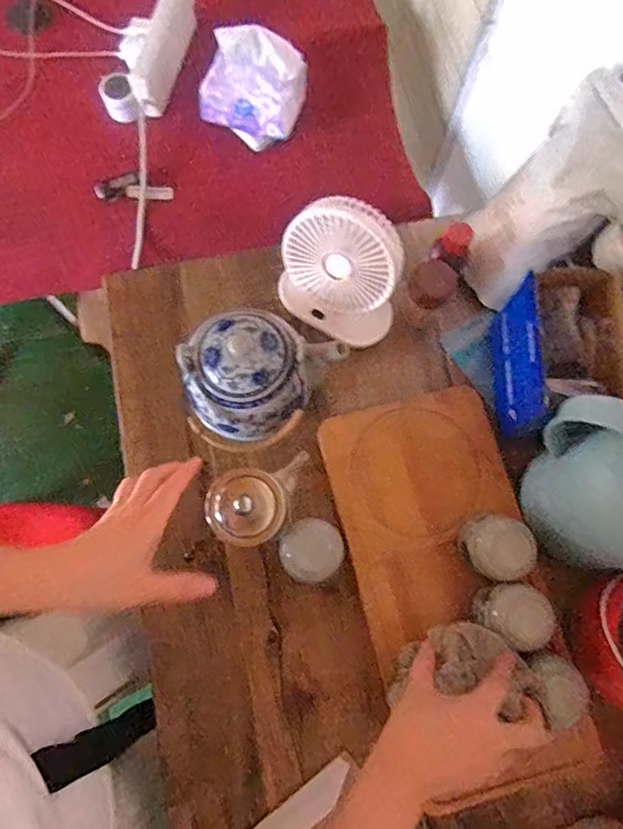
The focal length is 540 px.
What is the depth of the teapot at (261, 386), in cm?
58.9
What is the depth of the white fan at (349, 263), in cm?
59.8
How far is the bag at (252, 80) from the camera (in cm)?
80.8
